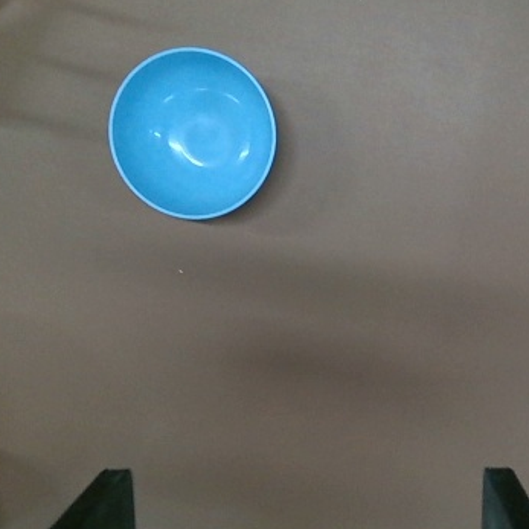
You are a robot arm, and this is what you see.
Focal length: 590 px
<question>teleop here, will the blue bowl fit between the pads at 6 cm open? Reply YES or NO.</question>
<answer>NO</answer>
